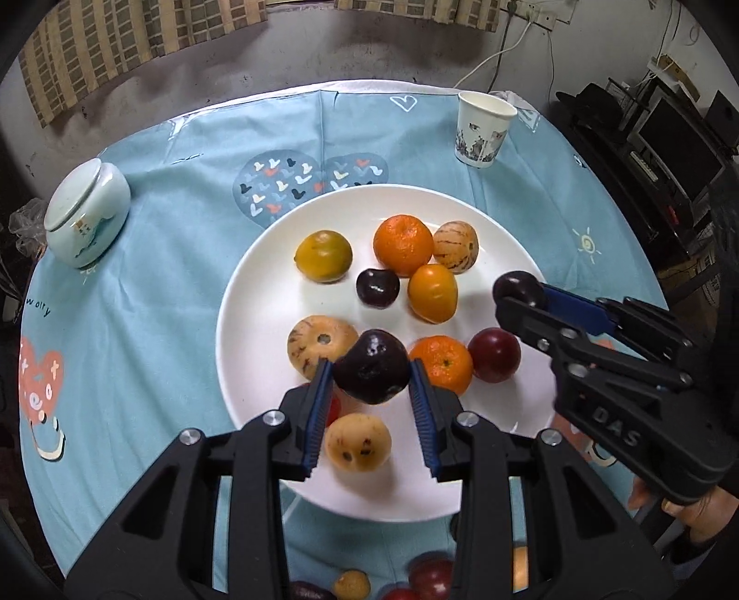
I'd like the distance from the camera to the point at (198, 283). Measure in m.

0.22 meters.

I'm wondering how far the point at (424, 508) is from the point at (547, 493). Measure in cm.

12 centimeters.

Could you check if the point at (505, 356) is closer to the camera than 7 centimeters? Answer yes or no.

No.

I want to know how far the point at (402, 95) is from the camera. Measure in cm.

36 centimeters.

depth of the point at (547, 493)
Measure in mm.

46 millimeters.

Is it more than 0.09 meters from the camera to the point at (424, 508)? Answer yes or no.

Yes.

